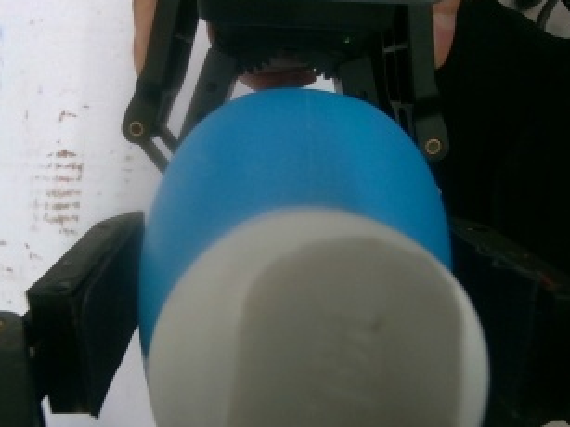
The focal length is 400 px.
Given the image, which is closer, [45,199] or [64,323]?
[64,323]

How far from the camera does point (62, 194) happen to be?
0.328 metres

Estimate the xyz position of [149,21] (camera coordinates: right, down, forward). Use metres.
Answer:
(-0.043, -0.061, 0.124)

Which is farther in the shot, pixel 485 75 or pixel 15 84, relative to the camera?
pixel 485 75

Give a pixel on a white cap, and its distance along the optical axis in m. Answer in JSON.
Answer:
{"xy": [323, 340], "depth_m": 0.053}

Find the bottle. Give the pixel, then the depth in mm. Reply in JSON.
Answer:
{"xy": [296, 173], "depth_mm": 63}

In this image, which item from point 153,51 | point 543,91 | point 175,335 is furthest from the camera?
point 543,91

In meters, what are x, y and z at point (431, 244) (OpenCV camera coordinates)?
(0.024, 0.005, 0.071)

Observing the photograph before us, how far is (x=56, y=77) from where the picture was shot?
32.5 centimetres

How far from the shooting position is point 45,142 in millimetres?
325

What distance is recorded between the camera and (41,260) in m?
0.328

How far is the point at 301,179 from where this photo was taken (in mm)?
62

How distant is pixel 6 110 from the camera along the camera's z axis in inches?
12.65

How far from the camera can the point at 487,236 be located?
8.8 centimetres

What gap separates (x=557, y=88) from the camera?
0.410 meters

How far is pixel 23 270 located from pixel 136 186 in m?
0.122

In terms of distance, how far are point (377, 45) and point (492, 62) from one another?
37.0 cm

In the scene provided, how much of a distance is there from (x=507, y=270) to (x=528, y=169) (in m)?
0.385

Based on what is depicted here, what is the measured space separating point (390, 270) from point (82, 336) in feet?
0.166
